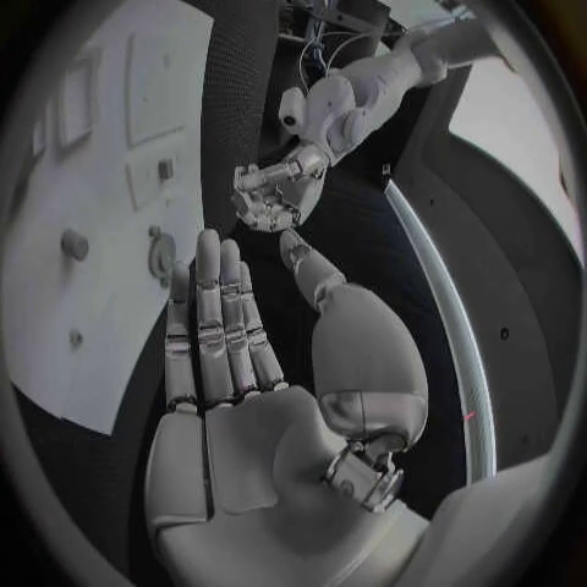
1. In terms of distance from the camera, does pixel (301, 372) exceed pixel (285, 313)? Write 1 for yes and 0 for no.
0
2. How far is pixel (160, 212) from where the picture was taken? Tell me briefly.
Somewhere near 200 millimetres.
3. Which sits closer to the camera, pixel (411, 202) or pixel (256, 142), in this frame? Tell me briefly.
Looks like pixel (256, 142).
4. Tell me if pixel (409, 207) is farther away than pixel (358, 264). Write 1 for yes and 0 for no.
1
